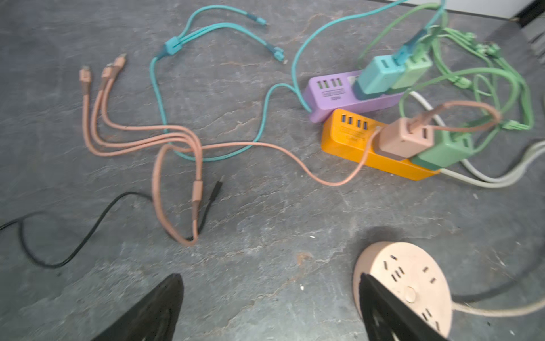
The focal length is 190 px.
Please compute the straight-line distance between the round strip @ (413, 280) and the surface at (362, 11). 43.9 cm
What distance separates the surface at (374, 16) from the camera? 37.5 cm
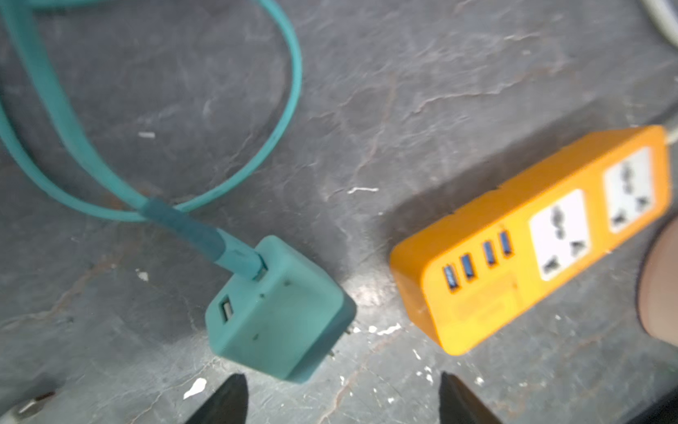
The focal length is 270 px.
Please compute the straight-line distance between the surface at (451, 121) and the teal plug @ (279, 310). 12.1 cm
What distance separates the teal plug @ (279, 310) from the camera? 9.9 cm
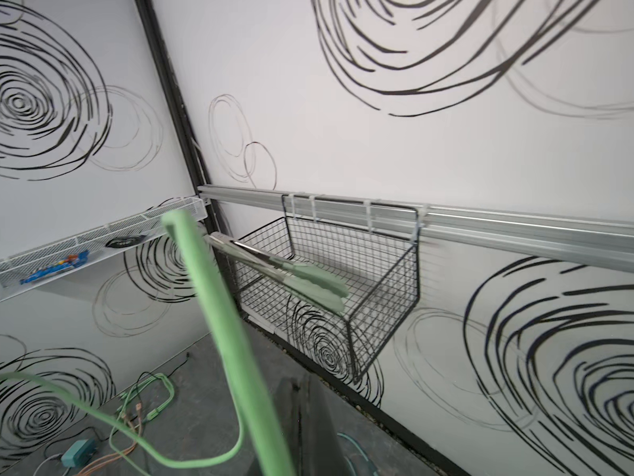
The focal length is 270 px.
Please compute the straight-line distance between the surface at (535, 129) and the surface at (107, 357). 98.7 cm
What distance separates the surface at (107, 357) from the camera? 69.9 cm
